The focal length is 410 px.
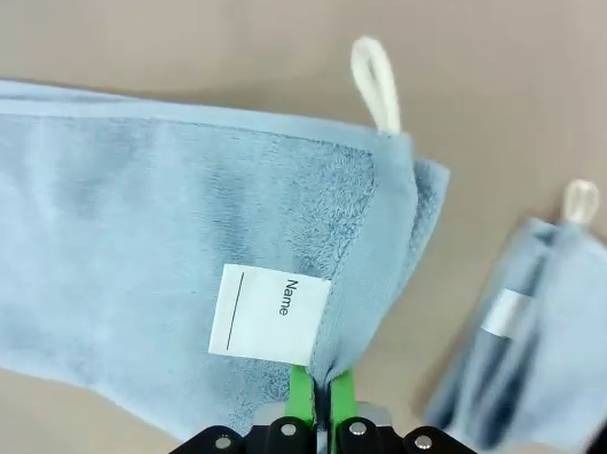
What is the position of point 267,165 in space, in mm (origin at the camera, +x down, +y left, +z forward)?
(-26, 15, 172)

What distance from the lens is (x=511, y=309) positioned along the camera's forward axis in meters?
0.242

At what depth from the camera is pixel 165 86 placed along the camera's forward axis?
185mm

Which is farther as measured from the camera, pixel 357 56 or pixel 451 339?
pixel 451 339

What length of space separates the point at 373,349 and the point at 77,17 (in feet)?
0.837

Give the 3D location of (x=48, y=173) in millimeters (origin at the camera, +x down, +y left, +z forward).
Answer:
(-29, 132, 186)

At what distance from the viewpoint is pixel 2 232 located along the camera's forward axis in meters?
0.193

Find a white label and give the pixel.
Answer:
[270, 309]

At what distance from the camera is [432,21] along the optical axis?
187 mm

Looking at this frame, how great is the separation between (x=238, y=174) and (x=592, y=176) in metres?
0.226

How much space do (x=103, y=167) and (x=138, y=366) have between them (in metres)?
0.114

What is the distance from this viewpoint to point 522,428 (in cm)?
23.6

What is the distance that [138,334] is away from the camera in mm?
213

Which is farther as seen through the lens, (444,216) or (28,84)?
(444,216)

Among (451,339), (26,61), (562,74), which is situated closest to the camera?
(26,61)

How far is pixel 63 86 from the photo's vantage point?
0.177 metres

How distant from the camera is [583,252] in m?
0.224

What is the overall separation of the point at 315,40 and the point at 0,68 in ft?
0.552
